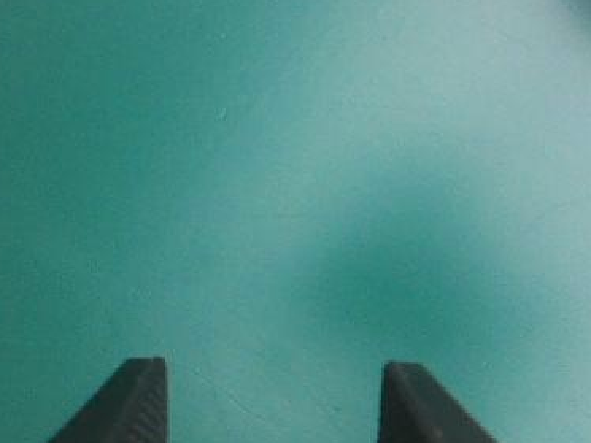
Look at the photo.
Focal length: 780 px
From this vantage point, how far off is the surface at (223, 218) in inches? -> I'd estimate 8.8 inches.
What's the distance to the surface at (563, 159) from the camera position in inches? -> Roughly 8.2 inches.
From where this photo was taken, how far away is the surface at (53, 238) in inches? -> I'd say 9.1 inches.
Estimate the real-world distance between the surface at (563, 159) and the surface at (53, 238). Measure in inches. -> Somewhere around 5.7 inches.
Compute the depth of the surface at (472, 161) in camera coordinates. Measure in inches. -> That's 8.3 inches.
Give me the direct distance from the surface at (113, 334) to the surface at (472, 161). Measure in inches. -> Roughly 4.5 inches.
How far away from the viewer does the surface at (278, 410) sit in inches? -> Depth: 8.8 inches.
